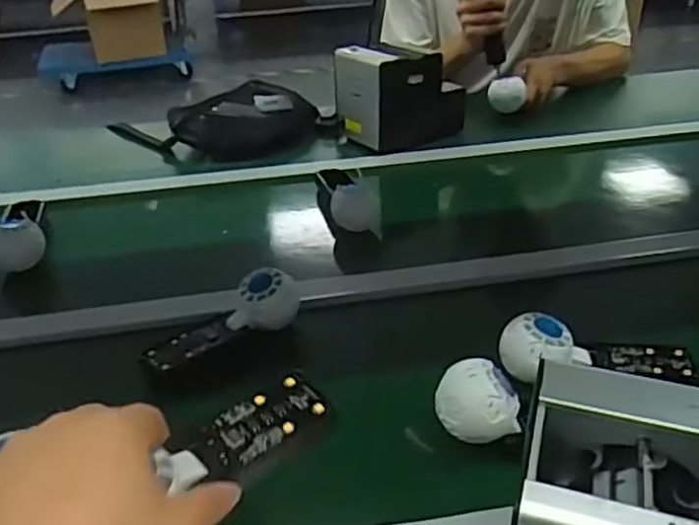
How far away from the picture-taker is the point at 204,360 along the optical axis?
0.653 meters

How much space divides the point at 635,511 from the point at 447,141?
90.4cm

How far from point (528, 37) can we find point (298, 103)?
566 millimetres

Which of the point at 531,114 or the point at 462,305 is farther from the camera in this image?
the point at 531,114

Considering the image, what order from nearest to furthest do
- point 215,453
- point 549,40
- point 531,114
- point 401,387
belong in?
point 215,453 → point 401,387 → point 531,114 → point 549,40

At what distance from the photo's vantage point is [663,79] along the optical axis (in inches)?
59.60

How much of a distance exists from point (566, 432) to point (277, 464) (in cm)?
34.1

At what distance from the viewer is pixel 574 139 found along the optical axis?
1158 millimetres

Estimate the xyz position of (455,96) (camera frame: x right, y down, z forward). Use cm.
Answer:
(18.3, -28.6, 117.1)

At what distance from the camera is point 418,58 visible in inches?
43.20

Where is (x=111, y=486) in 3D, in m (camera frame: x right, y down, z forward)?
(-0.104, 0.098, 0.298)

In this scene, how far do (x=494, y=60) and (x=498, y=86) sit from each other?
0.094 metres

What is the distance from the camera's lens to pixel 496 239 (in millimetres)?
1395

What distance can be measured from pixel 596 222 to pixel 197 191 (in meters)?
1.558

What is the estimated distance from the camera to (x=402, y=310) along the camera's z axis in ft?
2.593

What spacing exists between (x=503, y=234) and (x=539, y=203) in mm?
259

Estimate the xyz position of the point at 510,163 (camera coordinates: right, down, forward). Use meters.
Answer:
(0.316, -0.195, 1.336)

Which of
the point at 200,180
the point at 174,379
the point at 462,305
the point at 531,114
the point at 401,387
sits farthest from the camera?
the point at 531,114

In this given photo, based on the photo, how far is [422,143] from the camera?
3.793 feet

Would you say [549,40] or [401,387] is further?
[549,40]

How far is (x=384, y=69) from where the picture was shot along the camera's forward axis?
1.058 metres

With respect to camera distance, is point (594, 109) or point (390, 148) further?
point (594, 109)

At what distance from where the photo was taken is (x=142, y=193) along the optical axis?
1026mm
